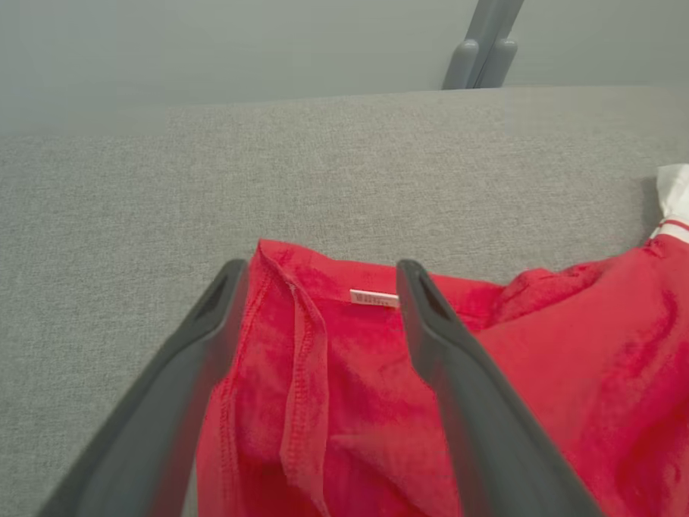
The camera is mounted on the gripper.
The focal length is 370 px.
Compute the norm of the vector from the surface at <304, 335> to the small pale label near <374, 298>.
Straight line: 0.045 m.

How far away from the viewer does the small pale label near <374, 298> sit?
Estimated at 0.207 m.

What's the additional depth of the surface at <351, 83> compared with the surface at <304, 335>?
The surface at <351, 83> sits 0.444 m further back.

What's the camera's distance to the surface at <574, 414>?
About 0.170 m.

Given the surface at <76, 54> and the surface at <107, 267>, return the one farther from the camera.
It's the surface at <76, 54>.

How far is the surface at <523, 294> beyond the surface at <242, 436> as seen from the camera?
0.044 m, approximately.

